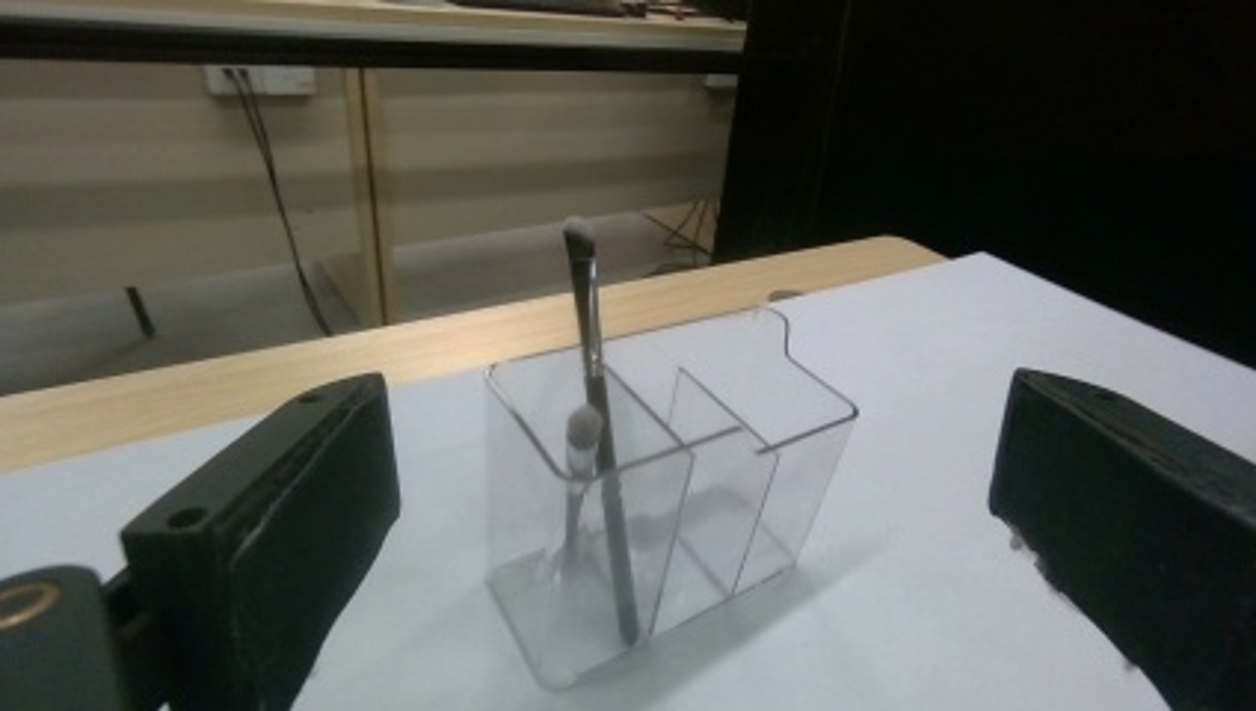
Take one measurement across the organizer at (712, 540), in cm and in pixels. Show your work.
Physical span ≈ 11.2 cm
Edge pixels: (638, 334), (697, 616)
Span in the image = √((697 - 638)² + (616 - 334)²) = 288 px
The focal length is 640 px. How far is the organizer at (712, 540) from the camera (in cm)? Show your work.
Distance = focal length × physical span / span in the image = 640 × 11.2 / 288 = 24.9 cm
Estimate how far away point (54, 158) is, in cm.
102.8
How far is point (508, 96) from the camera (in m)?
1.455
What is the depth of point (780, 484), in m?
0.234
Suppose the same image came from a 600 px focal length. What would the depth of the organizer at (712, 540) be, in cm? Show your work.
Distance = focal length × physical span / span in the image = 600 × 11.2 / 288 = 23.3 cm
